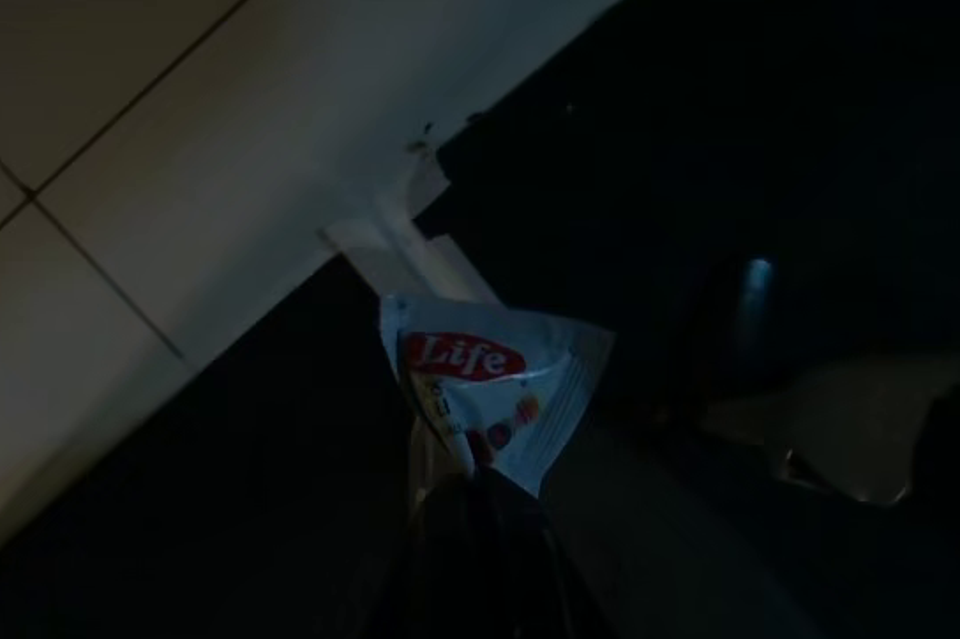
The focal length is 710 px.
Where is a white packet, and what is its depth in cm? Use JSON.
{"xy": [493, 380], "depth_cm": 12.1}
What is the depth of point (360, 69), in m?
0.496
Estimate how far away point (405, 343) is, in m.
0.124
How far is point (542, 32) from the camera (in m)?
0.506
